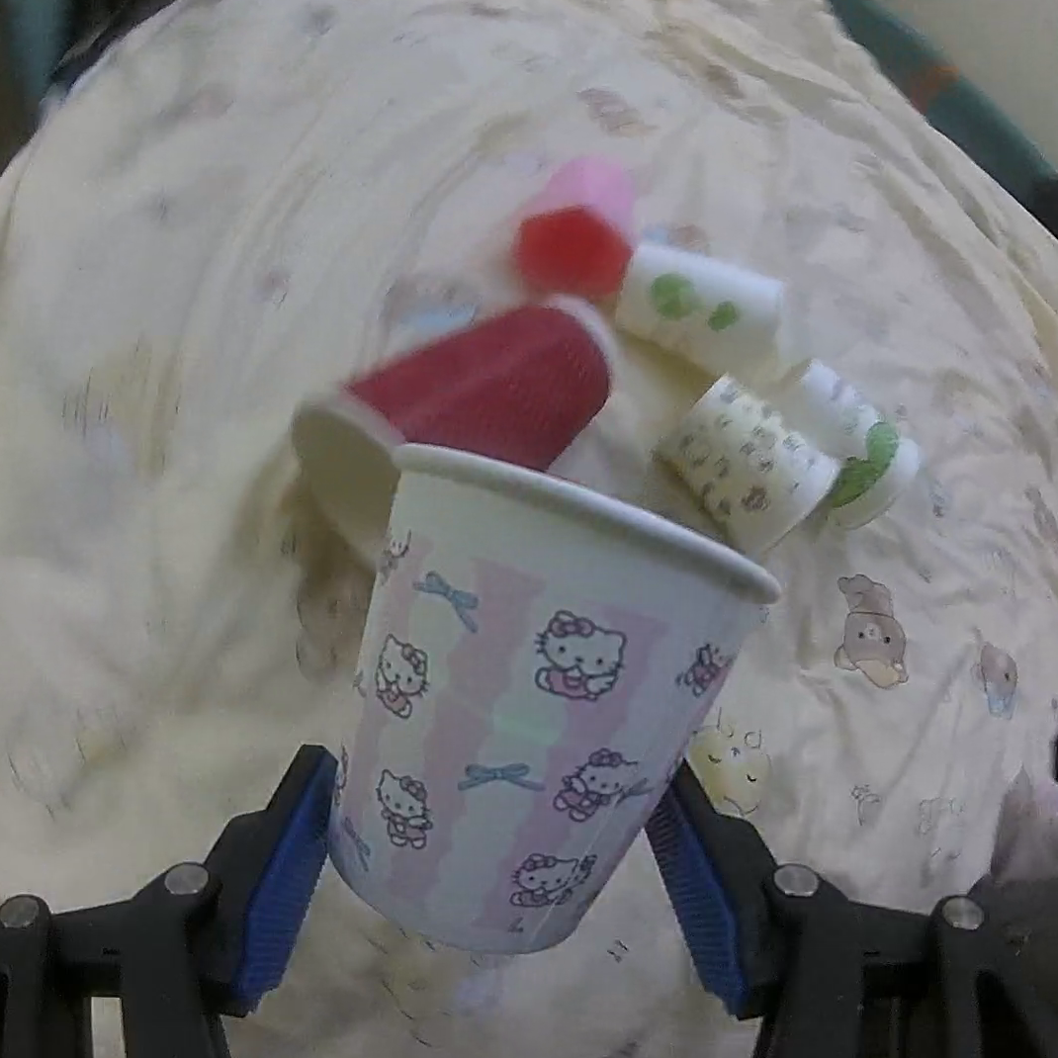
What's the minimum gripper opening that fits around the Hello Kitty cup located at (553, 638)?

Approximately 5.1 centimeters.

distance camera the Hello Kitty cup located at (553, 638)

Approximately 7.6 centimeters.

